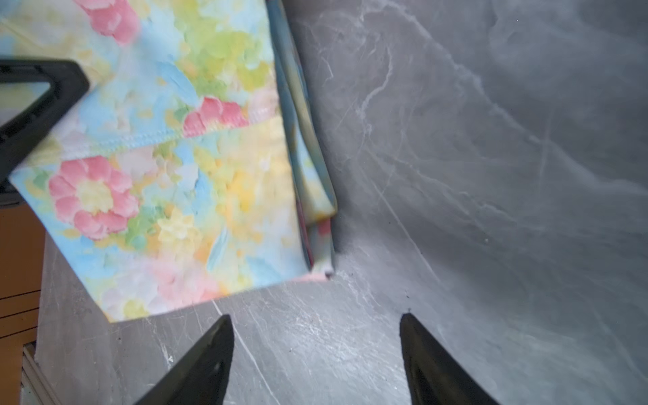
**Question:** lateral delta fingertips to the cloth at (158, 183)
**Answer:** 4.1 in to the left

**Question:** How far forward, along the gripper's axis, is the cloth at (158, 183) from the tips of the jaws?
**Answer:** 2.8 in

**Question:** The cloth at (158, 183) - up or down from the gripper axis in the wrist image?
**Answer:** up

